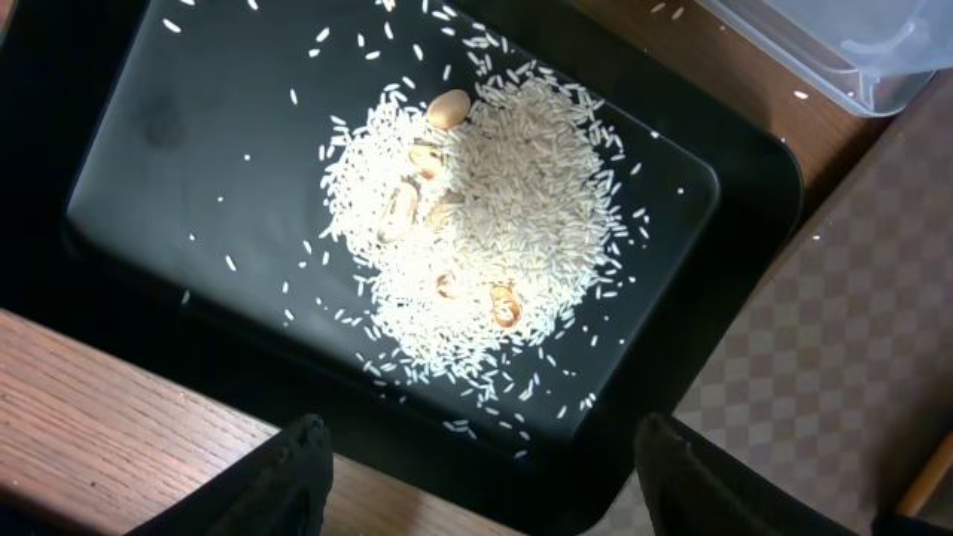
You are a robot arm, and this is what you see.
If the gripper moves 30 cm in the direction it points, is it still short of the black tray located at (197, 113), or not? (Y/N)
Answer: N
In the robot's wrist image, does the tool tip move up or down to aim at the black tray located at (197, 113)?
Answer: Up, in its own frame.
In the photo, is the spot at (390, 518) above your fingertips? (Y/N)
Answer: N.
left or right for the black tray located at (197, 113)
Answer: For the black tray located at (197, 113), it's left.
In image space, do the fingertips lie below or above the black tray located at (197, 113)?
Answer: The fingertips appear below the black tray located at (197, 113) in the camera image.
